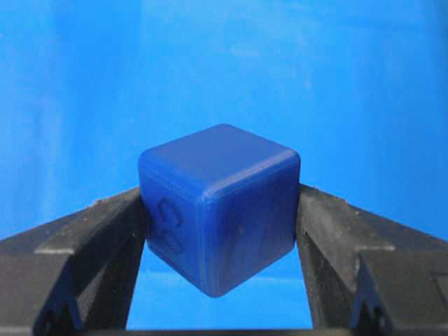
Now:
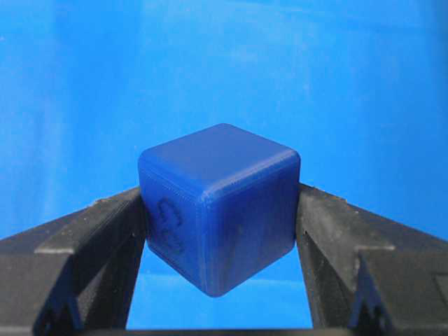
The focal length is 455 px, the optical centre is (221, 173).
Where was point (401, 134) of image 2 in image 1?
[402, 128]
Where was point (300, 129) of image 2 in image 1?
[301, 123]
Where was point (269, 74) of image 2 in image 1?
[270, 68]
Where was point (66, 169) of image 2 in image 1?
[64, 164]
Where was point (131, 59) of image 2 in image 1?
[129, 53]
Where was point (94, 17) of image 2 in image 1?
[92, 10]
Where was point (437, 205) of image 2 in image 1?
[438, 200]
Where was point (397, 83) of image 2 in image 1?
[399, 77]
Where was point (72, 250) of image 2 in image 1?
on the gripper
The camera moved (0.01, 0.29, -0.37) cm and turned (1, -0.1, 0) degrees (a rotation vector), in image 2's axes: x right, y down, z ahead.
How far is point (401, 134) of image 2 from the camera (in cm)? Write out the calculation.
Match in image 1: (402, 128)
Lens distortion: small
With the camera's turn undone = (402, 128) rotated by (-1, 0.1, 0) degrees = (403, 136)
Disparity in x = 403 − 401 = 2 px, too small to triangulate
Depth by eye ≈ 44.6 cm
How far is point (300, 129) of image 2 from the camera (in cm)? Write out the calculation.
Match in image 1: (301, 123)
Lens distortion: small
With the camera's turn undone = (301, 123) rotated by (-1, 0.1, 0) degrees = (302, 131)
Disparity in x = 302 − 300 = 2 px, too small to triangulate
Depth by eye ≈ 43.7 cm
